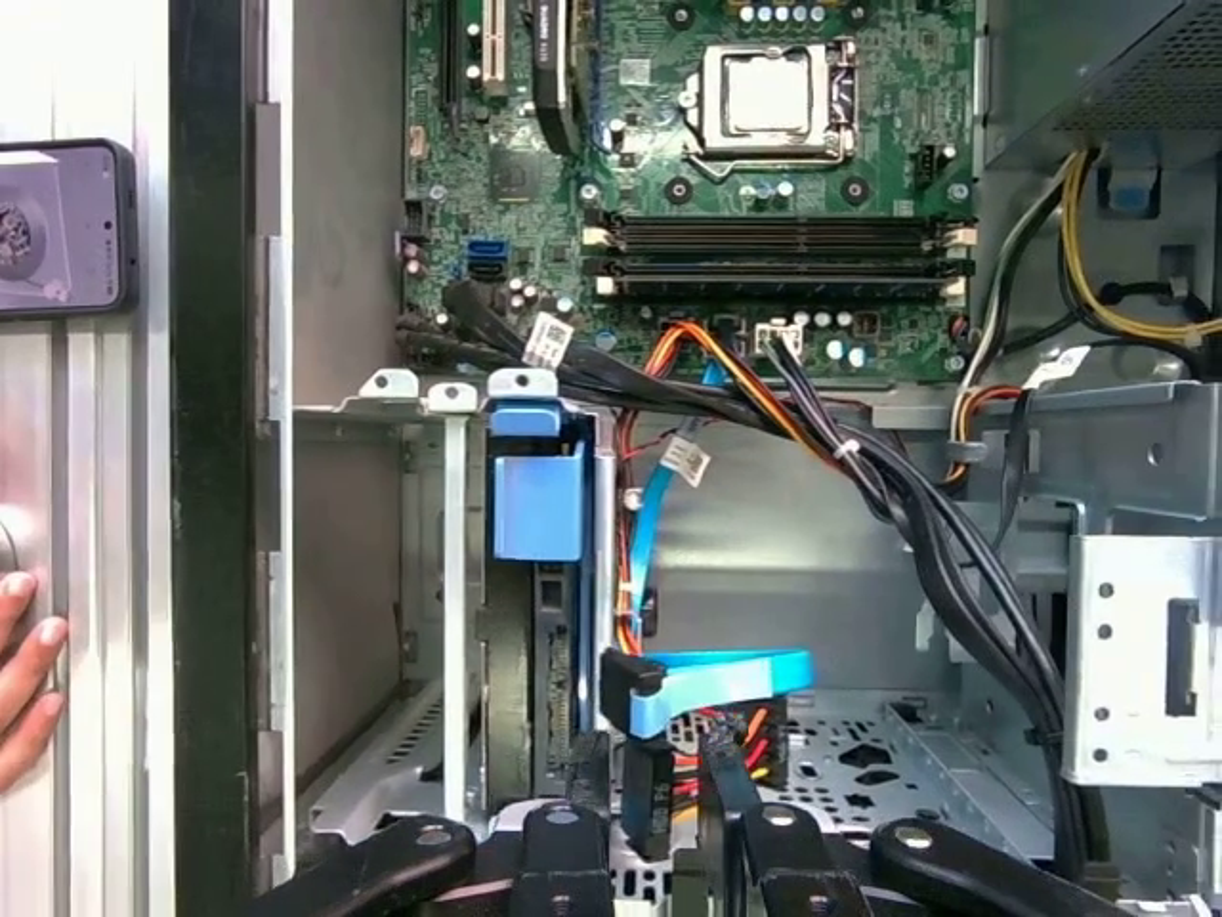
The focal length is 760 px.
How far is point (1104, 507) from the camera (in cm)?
22.5
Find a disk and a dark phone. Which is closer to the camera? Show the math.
Disk: at (533, 509), depth: about 19.2 cm
Dark phone: at (67, 224), depth: about 34.2 cm
Depths: 19.2 < 34.2
Closer to the camera: disk
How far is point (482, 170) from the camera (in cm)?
32.8
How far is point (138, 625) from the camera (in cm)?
36.2
